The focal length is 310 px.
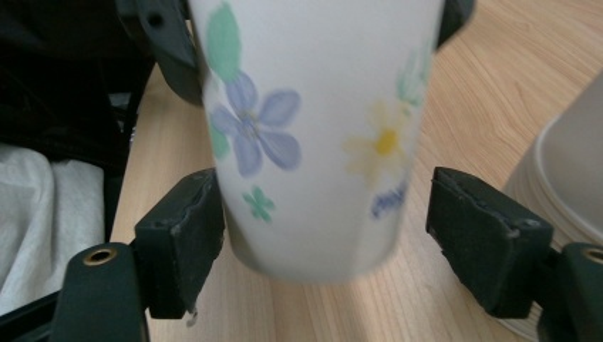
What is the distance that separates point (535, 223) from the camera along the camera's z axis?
0.218 ft

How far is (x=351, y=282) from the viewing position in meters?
0.183

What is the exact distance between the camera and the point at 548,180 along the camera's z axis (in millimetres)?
103

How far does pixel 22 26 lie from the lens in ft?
0.777

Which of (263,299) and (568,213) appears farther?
(263,299)

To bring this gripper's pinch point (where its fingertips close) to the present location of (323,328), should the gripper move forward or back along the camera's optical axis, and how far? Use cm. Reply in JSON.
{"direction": "forward", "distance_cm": 5.8}

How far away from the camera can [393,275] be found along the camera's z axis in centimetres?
18.2

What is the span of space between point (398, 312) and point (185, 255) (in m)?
0.140

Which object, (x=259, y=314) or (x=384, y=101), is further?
(x=259, y=314)

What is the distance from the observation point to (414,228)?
0.198 m

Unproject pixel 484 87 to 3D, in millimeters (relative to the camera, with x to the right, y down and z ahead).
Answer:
(160, -73, 266)

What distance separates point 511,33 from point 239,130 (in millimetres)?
344

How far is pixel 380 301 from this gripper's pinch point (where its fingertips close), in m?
0.097

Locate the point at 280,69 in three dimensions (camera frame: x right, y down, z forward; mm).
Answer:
(-5, -25, 74)

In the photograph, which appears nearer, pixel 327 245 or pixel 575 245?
pixel 575 245

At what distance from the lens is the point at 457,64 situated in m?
0.290

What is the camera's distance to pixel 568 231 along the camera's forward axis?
10.0 centimetres

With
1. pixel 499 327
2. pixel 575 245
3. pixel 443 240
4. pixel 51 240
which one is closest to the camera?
pixel 575 245

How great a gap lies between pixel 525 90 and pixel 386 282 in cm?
20.8

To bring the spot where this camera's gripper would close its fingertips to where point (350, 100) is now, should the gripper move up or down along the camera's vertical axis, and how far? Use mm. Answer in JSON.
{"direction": "up", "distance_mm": 26}

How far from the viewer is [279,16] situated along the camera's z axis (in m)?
0.069

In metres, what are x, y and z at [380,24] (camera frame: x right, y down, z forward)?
(0.018, -0.033, 0.070)

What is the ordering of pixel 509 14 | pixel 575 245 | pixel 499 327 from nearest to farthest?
pixel 575 245, pixel 499 327, pixel 509 14

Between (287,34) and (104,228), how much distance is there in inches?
10.52

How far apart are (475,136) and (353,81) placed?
20.3 cm

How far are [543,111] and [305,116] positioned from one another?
25.3 cm

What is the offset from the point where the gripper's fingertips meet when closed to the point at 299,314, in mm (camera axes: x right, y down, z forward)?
(-9, 73, 65)
